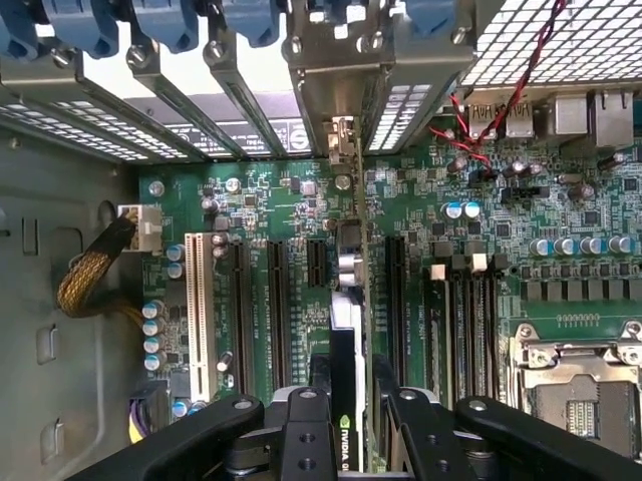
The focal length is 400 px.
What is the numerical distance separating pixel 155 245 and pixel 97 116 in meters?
0.09

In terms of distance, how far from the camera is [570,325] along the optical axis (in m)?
0.20

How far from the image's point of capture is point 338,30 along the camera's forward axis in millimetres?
98

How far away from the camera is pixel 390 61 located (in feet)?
0.33

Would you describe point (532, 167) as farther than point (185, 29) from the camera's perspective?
Yes

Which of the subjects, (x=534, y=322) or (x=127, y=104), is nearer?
(x=127, y=104)

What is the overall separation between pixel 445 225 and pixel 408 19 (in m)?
0.13

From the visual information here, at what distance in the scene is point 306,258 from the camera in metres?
0.21

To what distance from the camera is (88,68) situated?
0.337ft

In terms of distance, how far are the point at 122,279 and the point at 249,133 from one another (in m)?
0.10

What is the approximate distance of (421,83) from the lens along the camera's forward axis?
113 millimetres

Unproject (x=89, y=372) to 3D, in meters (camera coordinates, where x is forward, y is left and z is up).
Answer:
(0.178, 0.105, -0.058)

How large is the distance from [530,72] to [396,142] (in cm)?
7.8

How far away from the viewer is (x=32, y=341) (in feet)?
0.48

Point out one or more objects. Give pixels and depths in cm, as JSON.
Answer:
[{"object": "motherboard", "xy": [262, 200], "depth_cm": 20.9}, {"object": "gpu", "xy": [346, 332], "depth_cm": 14.6}]

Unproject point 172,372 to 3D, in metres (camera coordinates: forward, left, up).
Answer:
(0.208, 0.079, -0.067)

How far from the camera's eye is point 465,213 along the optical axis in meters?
0.20

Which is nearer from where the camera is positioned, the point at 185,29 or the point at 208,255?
the point at 185,29
